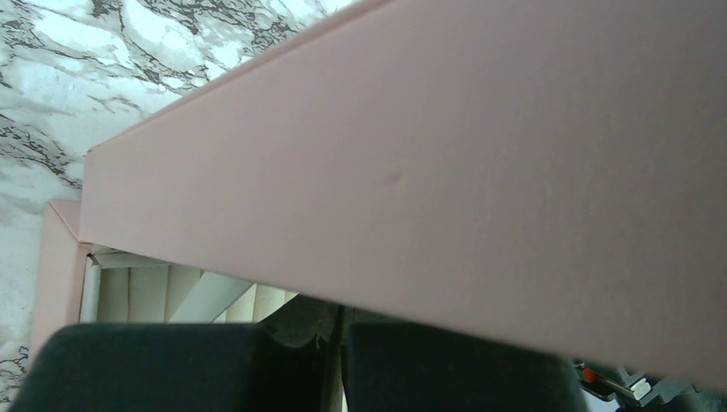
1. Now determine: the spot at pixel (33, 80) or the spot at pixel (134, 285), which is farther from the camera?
The spot at pixel (134, 285) sits farther back.
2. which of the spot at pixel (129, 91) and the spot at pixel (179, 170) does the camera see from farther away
It would be the spot at pixel (129, 91).
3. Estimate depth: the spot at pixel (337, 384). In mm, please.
62 millimeters.
